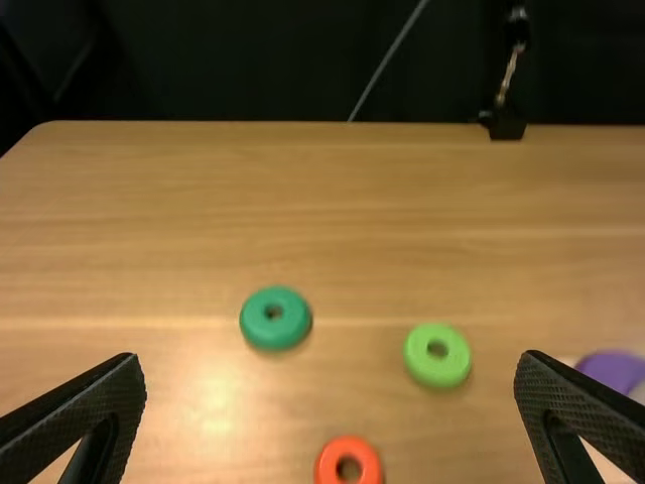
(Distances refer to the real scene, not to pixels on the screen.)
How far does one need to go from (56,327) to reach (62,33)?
435 mm

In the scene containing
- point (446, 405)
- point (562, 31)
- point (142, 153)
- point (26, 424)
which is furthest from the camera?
point (562, 31)

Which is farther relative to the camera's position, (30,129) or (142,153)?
(30,129)

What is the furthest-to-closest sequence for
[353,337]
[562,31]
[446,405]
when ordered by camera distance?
1. [562,31]
2. [353,337]
3. [446,405]

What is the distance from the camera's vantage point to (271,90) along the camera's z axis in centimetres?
59.4

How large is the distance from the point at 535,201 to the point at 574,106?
350mm

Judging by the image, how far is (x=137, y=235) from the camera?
410 millimetres

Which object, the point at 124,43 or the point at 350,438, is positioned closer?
the point at 350,438

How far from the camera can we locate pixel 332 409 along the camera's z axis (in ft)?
0.942

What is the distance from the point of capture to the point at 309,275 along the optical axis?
14.86 inches

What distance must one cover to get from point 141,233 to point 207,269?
0.306ft

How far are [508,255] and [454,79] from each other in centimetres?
32.9

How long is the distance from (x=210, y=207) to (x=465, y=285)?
28.4 centimetres

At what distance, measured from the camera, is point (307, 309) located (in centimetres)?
33.2

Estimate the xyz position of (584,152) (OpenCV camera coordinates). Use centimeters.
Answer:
(36.2, -12.3, 54.8)

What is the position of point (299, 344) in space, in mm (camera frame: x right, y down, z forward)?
(-22, 86, 325)

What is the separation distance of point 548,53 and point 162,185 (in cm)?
63.2

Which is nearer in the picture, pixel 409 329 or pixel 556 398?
pixel 556 398

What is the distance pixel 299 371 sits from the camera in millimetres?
308

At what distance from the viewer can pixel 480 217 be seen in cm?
44.4

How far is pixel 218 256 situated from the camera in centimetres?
39.2

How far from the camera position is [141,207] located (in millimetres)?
444

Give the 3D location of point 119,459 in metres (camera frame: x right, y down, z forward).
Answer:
(-0.038, 0.041, 0.072)
